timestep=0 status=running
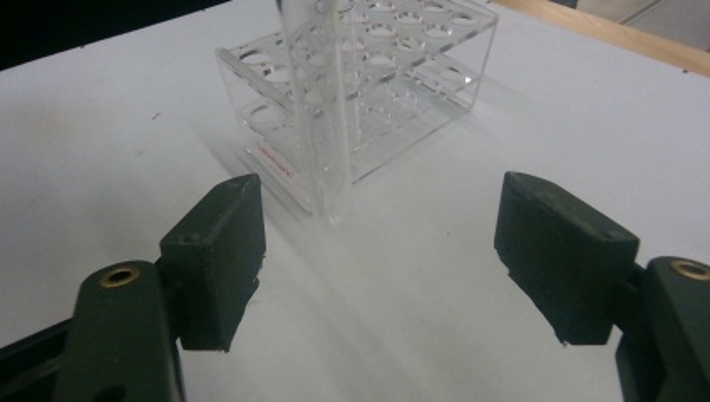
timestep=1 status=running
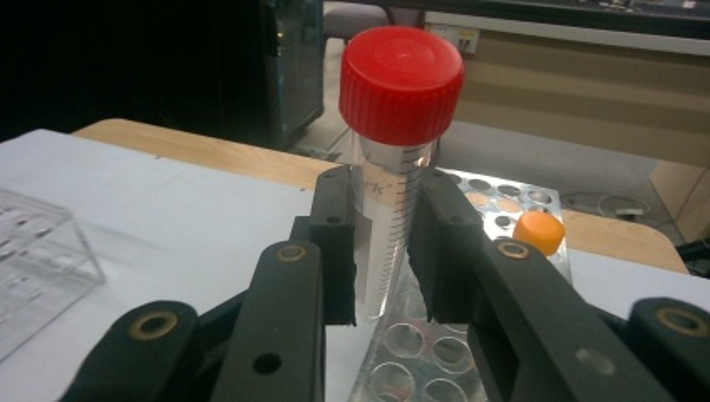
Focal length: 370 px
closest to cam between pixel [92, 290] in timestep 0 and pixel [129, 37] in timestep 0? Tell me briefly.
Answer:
Pixel [92, 290] in timestep 0 is closer to the camera.
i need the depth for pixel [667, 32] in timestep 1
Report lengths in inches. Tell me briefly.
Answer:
Roughly 41.7 inches.
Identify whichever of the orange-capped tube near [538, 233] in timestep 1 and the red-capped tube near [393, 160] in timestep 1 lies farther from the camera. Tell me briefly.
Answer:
That's the orange-capped tube.
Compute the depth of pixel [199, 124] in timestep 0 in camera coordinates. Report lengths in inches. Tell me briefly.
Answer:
About 10.7 inches from the camera.
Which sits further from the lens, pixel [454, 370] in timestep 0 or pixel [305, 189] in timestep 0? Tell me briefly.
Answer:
I think pixel [305, 189] in timestep 0.
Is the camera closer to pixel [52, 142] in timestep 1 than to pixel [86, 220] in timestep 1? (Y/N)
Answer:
N
